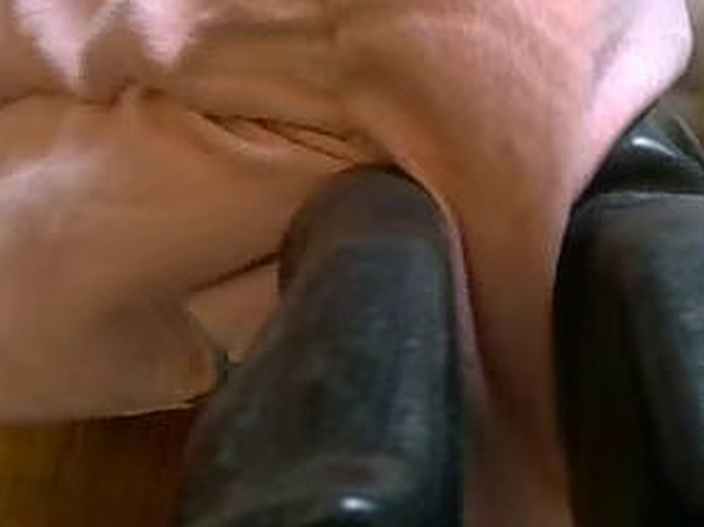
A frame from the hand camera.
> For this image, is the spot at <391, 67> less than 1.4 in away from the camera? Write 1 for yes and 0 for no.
0
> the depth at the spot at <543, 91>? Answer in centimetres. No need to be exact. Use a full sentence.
The estimated depth of the spot at <543, 91> from the camera is 7 cm.
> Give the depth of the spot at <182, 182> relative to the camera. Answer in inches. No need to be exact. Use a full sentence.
The spot at <182, 182> appears at a camera distance of 4 in.
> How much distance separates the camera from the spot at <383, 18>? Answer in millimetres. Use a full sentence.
The range from the camera to the spot at <383, 18> is 82 mm.
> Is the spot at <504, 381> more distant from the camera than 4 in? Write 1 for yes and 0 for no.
0
